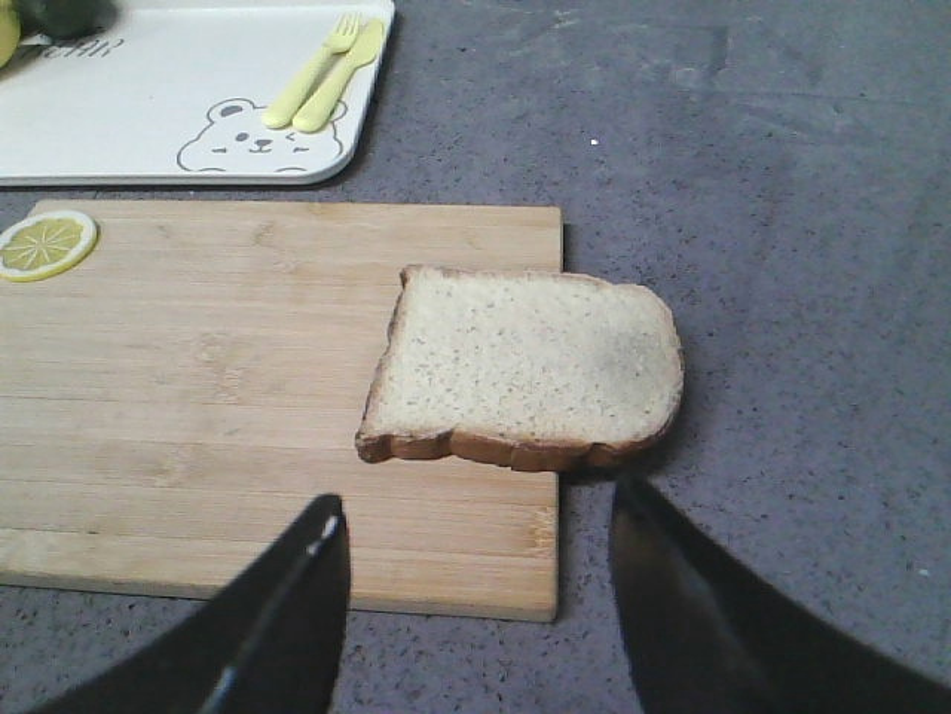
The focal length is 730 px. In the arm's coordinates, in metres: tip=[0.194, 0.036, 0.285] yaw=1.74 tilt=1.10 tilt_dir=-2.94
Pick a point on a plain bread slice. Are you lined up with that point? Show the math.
Plain bread slice: pixel (523, 368)
Going straight down, the gripper lands: below the picture
Offset right in the picture ≈ 0.007 m
Offset up in the picture ≈ 0.161 m
Picture right, in the arm's axes = (cos(yaw), sin(yaw)) = (cos(1.74), sin(1.74)) = (-0.168, 0.986)
Picture up, in the arm's axes = (-sin(yaw), cos(yaw)) = (-0.986, -0.168)
Move = offset right * picture right + offset up * picture up = 0.007 * (-0.168, 0.986) + 0.161 * (-0.986, -0.168) = (-0.160, -0.020) m
Goal = tip + move = (0.194, 0.036) + (-0.160, -0.020) = (0.034, 0.016) m
Distance to move = sqrt((-0.160)^2 + (-0.020)^2) = 0.161 m
Lined up (within 0.02 m)? 0.161 >= 0.02, so no
